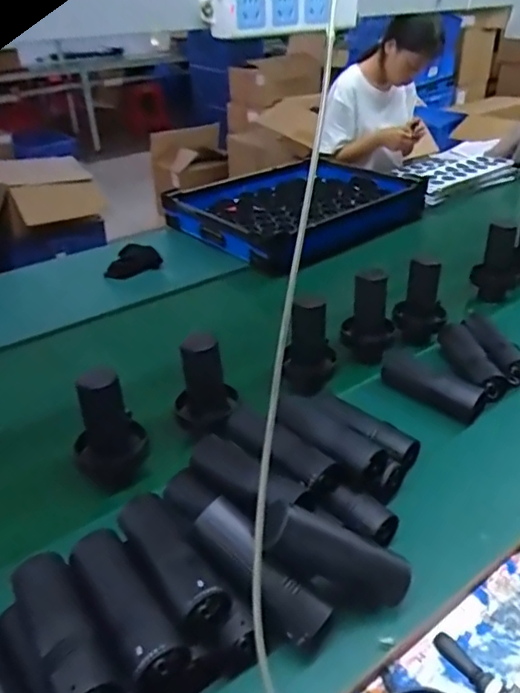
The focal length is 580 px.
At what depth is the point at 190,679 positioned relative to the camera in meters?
0.564

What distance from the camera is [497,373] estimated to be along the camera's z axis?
944mm

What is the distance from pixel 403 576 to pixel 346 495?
0.368 ft

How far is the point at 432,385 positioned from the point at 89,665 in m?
0.618

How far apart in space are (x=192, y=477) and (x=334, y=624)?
24.3 cm

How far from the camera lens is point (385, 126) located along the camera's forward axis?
1989 millimetres

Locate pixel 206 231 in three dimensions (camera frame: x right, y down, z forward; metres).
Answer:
(-0.147, -0.315, 1.574)

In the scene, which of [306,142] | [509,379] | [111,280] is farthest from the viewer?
[306,142]

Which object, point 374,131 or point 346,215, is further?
point 374,131

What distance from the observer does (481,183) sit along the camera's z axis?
188.1 cm

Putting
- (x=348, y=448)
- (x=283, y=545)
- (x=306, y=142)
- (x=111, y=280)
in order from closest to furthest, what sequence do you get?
(x=283, y=545)
(x=348, y=448)
(x=111, y=280)
(x=306, y=142)

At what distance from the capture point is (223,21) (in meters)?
0.550

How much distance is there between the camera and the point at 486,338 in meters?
1.007

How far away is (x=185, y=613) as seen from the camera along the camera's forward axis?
1.774 feet

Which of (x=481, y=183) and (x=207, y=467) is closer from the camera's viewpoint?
(x=207, y=467)

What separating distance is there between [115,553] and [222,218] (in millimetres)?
1133

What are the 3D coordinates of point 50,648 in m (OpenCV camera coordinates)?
(-0.181, 0.260, 0.512)

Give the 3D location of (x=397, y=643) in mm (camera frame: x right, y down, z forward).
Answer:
(144, 311, 616)

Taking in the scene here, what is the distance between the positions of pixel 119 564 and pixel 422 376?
545 mm

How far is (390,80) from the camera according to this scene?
2025 mm

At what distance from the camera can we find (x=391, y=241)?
5.561 feet

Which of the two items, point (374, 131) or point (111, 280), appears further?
point (374, 131)

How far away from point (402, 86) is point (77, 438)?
1.843 m
